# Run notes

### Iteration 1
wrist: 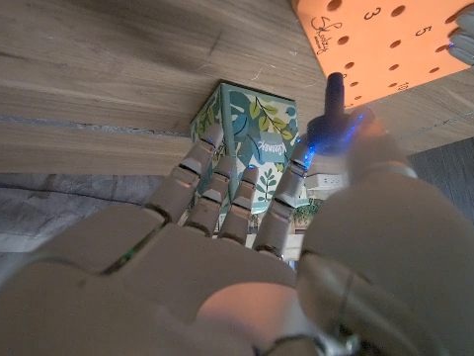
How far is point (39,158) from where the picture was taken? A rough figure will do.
400 mm or so.

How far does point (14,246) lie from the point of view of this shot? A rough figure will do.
Close to 435 mm.

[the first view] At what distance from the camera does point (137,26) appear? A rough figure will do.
172 mm.


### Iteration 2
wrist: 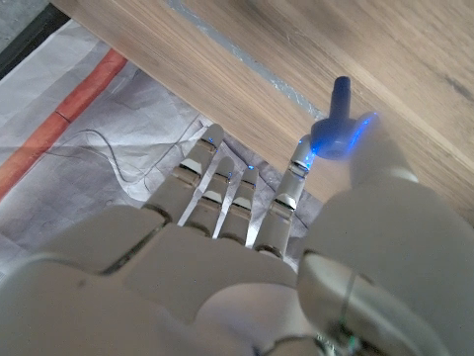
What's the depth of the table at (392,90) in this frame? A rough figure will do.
Around 185 mm.


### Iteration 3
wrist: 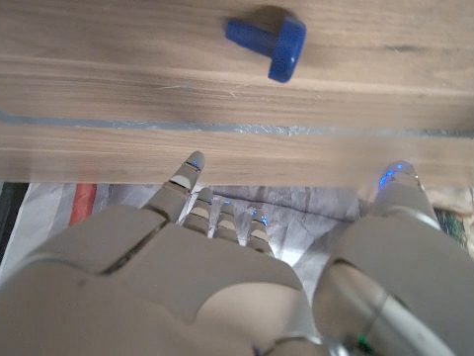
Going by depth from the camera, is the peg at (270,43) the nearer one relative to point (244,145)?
Yep.

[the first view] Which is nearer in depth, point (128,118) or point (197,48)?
Closer: point (197,48)

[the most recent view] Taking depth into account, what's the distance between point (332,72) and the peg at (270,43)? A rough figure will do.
I'd say 69 mm.

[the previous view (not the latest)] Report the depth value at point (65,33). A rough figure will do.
Approximately 475 mm.

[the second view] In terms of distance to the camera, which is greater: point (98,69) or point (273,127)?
The farther one is point (98,69).

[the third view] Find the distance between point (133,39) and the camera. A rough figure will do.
It's roughly 160 mm from the lens.

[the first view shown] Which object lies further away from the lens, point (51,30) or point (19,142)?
Looks like point (19,142).

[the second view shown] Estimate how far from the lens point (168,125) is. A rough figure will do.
The camera is 493 mm from point (168,125).

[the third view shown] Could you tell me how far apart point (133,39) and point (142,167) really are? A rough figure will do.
I'd say 262 mm.

